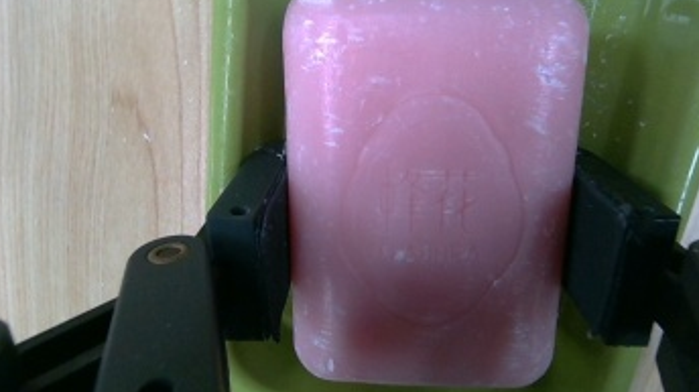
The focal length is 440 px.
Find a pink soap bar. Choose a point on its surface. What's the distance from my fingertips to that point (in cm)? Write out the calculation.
Where the fingertips would meet: pixel (411, 196), depth ≈ 11.4 cm
Pink soap bar: pixel (435, 70), depth ≈ 6.9 cm
Ahead = object depth - fingertip depth = 6.9 - 11.4 = -4.5 cm
Right of the fingertips ≈ 0.0 cm
Down from the fingertips ≈ -2.3 cm
Total distance = √(ahead² + right² + down²) = √((-4.5)² + 0.0² + (-2.3)²) = 5.1 cm
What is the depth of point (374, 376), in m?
0.081
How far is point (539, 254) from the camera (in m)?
0.075
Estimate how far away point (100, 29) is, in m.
0.119
